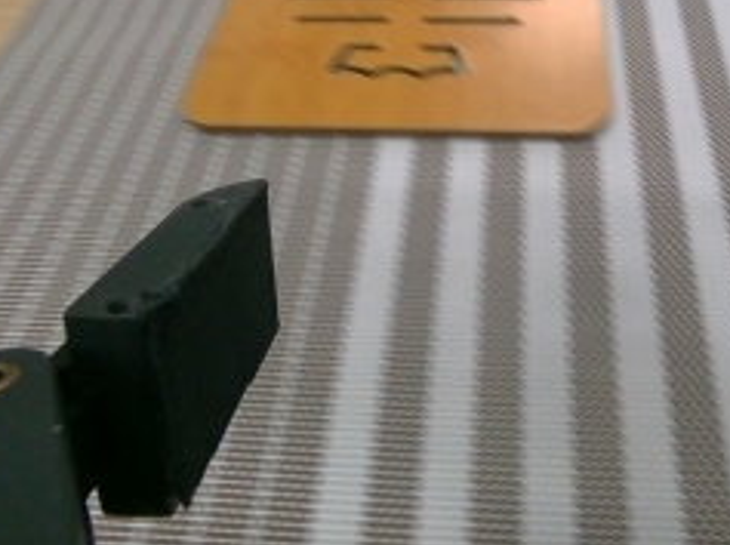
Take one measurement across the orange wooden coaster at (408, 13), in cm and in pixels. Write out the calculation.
True size ≈ 14.0 cm
Edges: (223, 13), (602, 13)
Size in the image = 602 - 223 = 379 px
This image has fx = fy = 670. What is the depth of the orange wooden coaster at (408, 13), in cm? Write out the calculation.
Distance from the camera = focal length * true size / size in the image = 670 * 14.0 / 379 = 24.7 cm
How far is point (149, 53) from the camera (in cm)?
24.5
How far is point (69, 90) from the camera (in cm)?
23.5
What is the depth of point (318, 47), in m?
0.24
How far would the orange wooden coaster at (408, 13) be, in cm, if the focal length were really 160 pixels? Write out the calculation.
Distance from the camera = focal length * true size / size in the image = 160 * 14.0 / 379 = 5.9 cm
